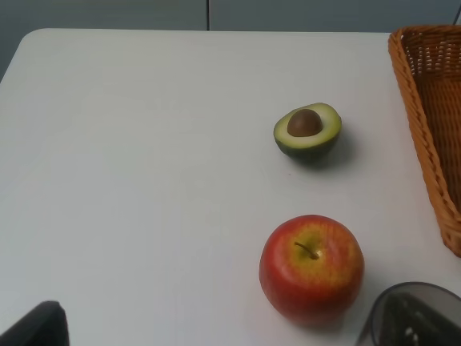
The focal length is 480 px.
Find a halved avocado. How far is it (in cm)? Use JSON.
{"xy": [308, 129], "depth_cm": 47.1}
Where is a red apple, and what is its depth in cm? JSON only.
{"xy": [310, 268], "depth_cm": 34.7}
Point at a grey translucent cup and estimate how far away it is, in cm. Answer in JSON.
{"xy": [409, 337], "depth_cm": 9.6}
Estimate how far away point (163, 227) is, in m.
0.45
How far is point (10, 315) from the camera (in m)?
0.39
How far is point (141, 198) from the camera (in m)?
0.47
